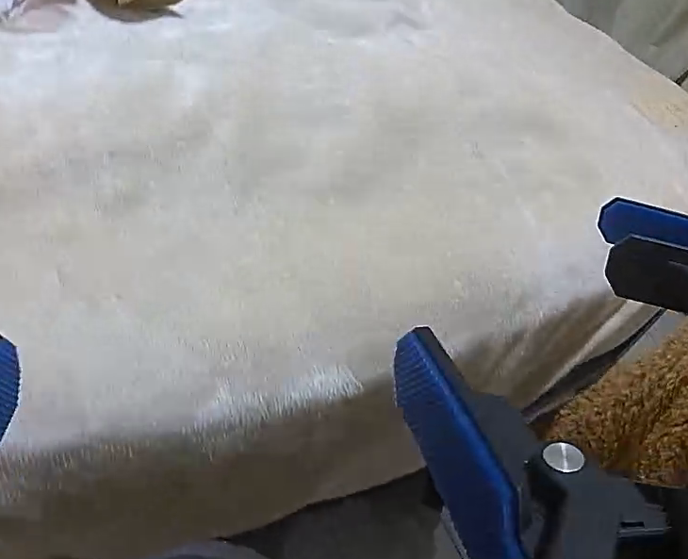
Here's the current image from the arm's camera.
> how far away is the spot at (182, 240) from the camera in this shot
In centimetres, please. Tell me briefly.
The spot at (182, 240) is at a depth of 23.6 centimetres.
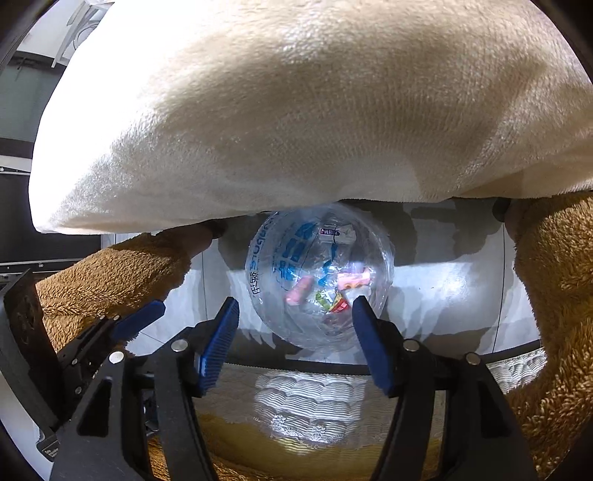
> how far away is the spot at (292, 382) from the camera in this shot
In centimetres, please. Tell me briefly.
The spot at (292, 382) is at a depth of 36.7 centimetres.
